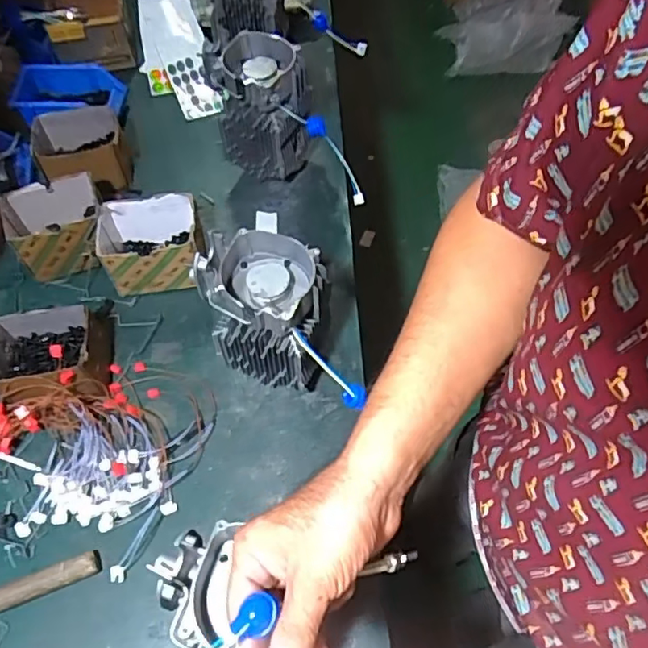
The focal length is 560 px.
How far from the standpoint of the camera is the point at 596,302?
259 millimetres

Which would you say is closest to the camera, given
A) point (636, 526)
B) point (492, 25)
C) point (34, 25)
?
point (636, 526)

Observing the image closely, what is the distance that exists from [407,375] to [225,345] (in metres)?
0.391

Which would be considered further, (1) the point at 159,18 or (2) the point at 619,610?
(1) the point at 159,18

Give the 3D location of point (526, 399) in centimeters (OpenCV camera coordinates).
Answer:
(12.0, 4.5, 33.7)

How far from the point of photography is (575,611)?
0.318 metres

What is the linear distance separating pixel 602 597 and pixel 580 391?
123 mm

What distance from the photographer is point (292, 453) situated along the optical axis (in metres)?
0.743

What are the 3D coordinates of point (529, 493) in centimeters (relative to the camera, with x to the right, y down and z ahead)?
(12.8, 10.7, 35.2)

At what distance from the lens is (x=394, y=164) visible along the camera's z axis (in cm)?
208.9

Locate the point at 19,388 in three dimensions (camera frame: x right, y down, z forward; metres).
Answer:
(-0.389, 0.083, 0.702)

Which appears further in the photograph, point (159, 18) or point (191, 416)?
point (159, 18)

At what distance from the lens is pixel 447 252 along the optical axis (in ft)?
1.310

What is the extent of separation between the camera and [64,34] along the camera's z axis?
3.493 ft

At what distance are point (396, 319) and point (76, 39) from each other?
1.255m

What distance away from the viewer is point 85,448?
0.723 m

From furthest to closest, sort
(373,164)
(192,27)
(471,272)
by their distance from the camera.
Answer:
(373,164) > (192,27) > (471,272)

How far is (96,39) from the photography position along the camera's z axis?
1079mm

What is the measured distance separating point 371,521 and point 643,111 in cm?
24.6

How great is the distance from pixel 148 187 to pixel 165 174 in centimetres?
3.7

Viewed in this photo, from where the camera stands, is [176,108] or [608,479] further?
[176,108]

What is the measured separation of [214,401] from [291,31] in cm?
80.8

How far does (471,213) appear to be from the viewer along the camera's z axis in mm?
408
